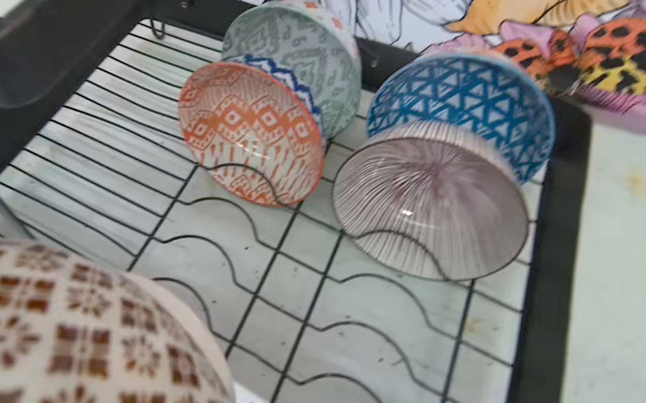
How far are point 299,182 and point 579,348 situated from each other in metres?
0.214

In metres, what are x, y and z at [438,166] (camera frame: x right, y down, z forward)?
(0.075, -0.023, 0.318)

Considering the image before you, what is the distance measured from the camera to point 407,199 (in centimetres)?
33.6

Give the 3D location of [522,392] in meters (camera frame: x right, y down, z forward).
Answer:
(0.108, 0.101, 0.274)

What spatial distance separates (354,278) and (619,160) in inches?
10.31

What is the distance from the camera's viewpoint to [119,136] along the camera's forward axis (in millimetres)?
351

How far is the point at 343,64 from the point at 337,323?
170 millimetres

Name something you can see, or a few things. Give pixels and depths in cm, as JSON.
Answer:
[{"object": "dish rack", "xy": [563, 252], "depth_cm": 29.5}]

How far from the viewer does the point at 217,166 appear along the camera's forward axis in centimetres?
33.5

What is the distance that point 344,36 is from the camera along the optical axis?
306 mm

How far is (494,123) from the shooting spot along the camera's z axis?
0.358 m

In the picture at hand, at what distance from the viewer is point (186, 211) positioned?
317 millimetres

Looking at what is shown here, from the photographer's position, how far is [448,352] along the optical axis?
0.295 meters

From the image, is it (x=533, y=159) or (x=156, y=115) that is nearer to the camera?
(x=533, y=159)

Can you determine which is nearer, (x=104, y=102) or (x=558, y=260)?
(x=558, y=260)

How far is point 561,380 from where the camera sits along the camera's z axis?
0.792ft

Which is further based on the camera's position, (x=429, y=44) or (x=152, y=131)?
(x=429, y=44)

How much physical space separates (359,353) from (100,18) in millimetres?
246
